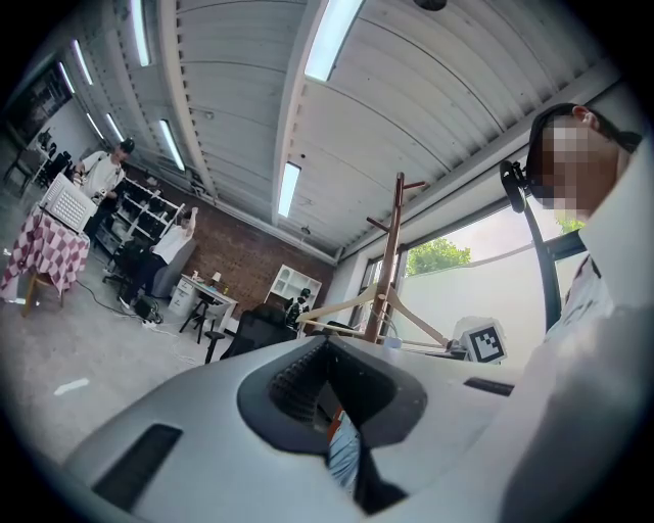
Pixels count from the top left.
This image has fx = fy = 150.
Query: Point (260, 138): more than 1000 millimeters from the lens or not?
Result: yes
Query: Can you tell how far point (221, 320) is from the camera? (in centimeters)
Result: 250 centimeters
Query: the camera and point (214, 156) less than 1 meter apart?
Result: no
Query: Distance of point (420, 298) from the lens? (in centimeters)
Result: 170 centimeters
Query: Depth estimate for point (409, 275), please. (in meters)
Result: 2.07 meters
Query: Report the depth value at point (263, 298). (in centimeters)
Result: 335 centimeters
